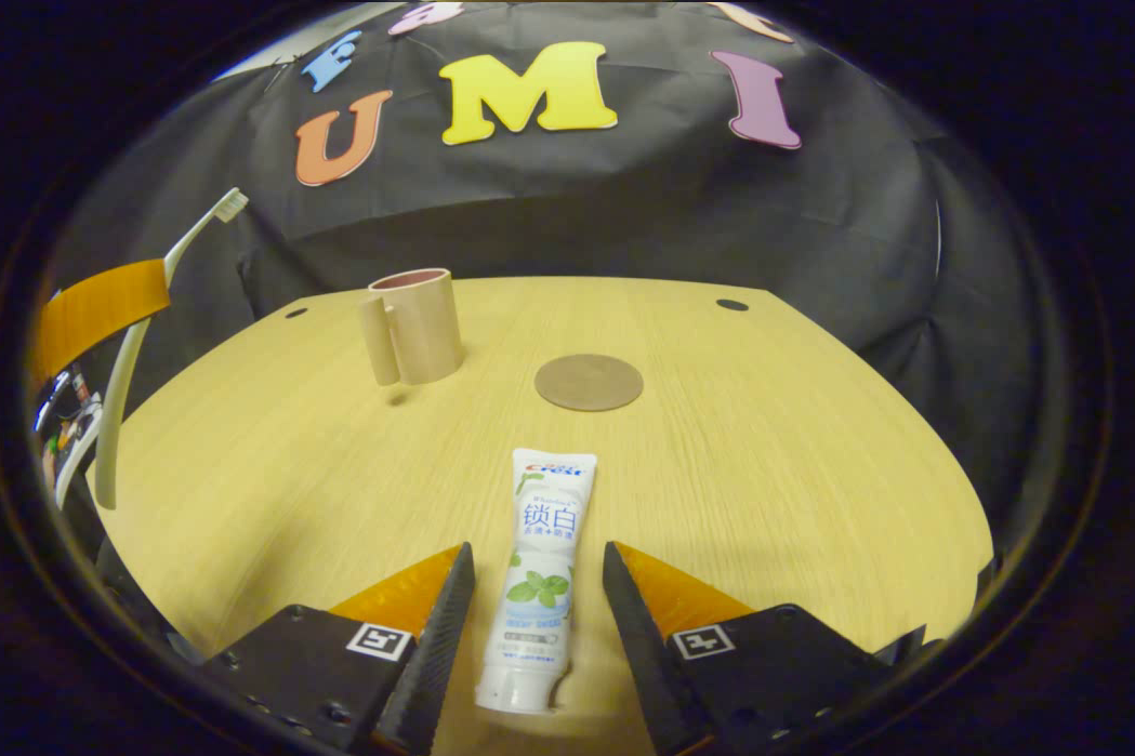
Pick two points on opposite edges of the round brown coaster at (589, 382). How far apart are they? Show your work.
Physical size ≈ 9.2 cm
Opposite edges: (535, 379), (643, 385)
Size in the image = √((643 − 535)² + (385 − 379)²) = 108 px
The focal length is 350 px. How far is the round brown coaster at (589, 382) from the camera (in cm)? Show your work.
Depth = focal length × physical size ÷ size in the image = 350 × 9.2 ÷ 108 = 29.8 cm
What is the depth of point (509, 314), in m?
0.442
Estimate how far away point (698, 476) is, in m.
0.194
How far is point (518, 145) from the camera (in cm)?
48.8
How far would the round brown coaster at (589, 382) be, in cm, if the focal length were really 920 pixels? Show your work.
Depth = focal length × physical size ÷ size in the image = 920 × 9.2 ÷ 108 = 78.4 cm
